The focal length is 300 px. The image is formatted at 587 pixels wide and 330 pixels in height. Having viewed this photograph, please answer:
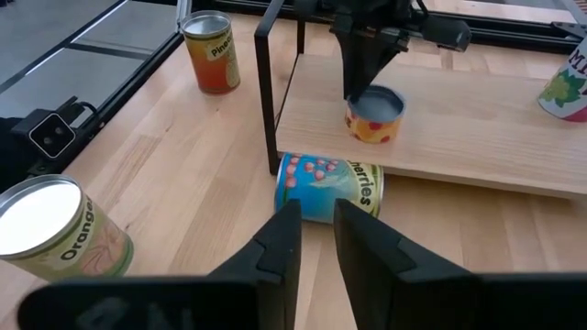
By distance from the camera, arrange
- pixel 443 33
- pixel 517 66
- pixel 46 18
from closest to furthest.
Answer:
pixel 443 33, pixel 517 66, pixel 46 18

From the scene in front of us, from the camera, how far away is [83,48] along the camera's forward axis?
1.960m

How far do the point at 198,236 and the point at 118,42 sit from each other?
2200 mm

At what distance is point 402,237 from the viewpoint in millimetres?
74

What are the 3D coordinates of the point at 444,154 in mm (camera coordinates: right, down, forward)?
(164, -13, 327)

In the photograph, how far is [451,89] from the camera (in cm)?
39.7

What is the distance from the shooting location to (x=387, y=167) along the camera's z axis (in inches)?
12.48

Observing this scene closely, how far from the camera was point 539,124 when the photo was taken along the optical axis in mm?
358

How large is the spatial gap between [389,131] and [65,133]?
389 millimetres

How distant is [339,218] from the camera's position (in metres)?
0.095

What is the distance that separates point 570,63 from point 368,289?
41.2 centimetres

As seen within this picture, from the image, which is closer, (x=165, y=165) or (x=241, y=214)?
(x=241, y=214)

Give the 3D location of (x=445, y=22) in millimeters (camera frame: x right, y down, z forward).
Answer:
(129, -123, 254)

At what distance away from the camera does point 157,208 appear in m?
0.333

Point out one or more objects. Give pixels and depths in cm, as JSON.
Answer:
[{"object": "blue can", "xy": [329, 187], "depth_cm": 27.8}]

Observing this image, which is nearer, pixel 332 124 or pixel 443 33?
pixel 443 33

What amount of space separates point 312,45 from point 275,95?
15.7 centimetres

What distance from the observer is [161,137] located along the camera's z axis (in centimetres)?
40.0
